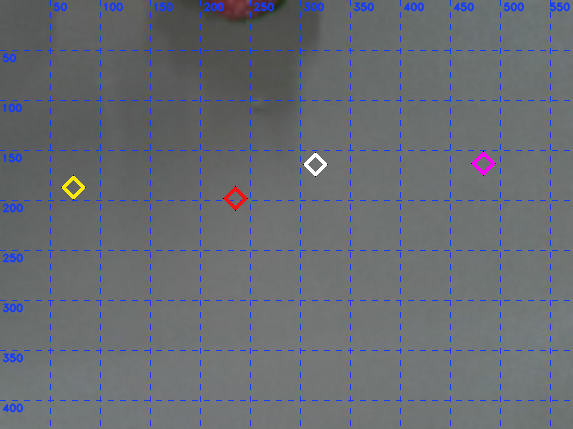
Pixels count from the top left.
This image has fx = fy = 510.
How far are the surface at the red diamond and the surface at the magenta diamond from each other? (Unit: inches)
Approx. 3 inches.
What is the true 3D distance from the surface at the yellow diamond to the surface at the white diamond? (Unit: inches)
Approx. 3 inches.
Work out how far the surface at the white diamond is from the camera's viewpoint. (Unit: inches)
Approx. 7 inches.
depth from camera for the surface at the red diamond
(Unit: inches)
Approx. 7 inches.
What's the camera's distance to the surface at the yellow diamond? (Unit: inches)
Approx. 7 inches.
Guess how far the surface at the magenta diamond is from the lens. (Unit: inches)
Approx. 7 inches.
